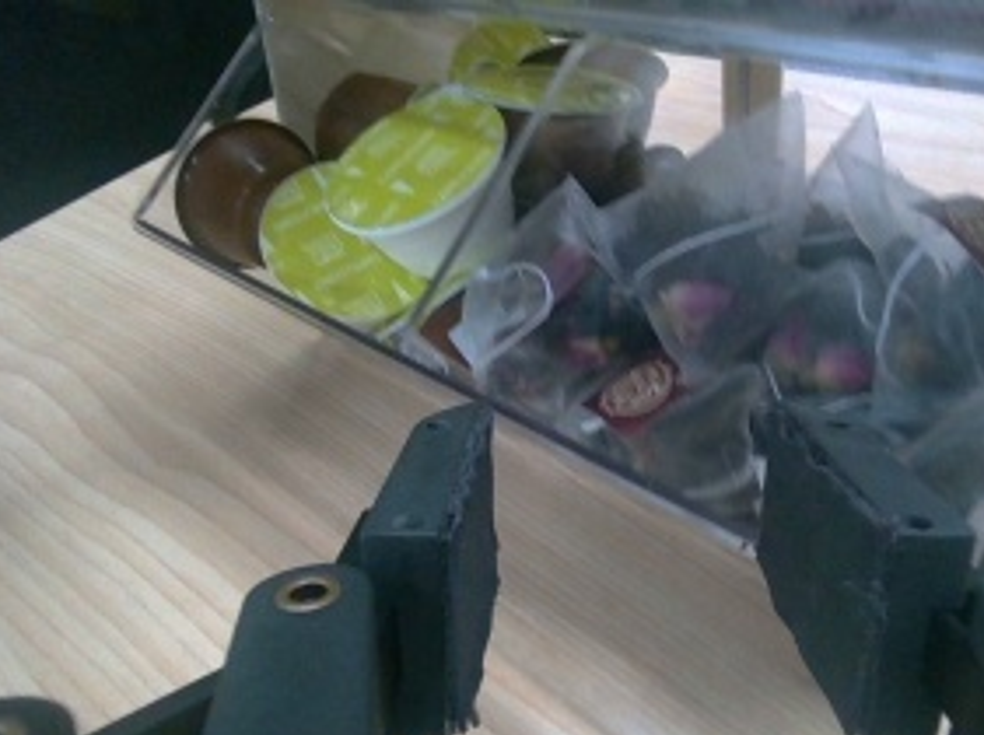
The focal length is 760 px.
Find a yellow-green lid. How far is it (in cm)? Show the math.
Location: (414, 166)
Edges: (331, 211), (498, 116)
Size in pixels = sqrt((498 - 331)^2 + (211 - 116)^2) = 192 px
Real size: about 5.2 cm
Depth = focal length * real size / size in pixels = 760 * 5.2 / 192 = 20.6 cm
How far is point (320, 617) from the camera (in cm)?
6.6
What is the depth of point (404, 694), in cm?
7.5
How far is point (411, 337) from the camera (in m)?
0.18
